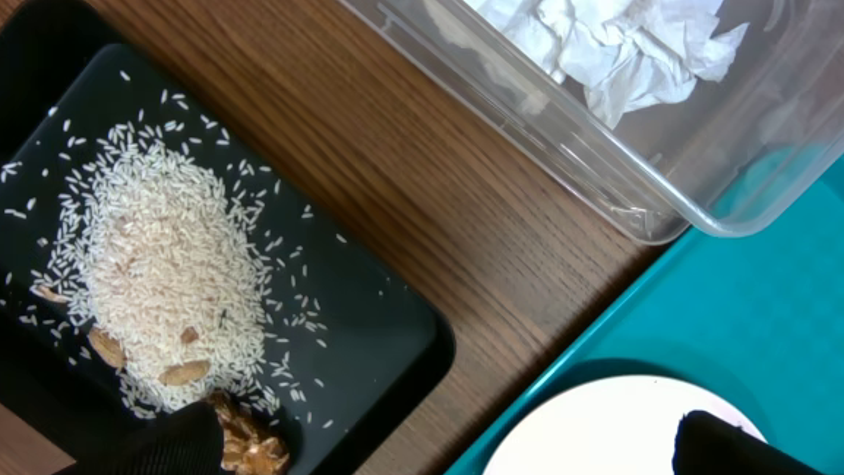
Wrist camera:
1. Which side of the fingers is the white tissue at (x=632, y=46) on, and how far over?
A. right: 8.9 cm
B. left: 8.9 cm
A.
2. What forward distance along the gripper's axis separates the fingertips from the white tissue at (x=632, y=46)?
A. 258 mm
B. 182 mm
B.
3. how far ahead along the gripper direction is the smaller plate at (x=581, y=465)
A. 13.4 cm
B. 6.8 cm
A.
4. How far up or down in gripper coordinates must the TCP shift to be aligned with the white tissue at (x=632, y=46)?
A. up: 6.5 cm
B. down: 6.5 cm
A.
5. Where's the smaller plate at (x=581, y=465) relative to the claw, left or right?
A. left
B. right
B.
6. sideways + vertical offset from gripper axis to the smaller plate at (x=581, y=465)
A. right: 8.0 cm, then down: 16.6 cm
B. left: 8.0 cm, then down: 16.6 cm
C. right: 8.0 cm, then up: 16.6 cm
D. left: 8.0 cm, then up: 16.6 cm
A.
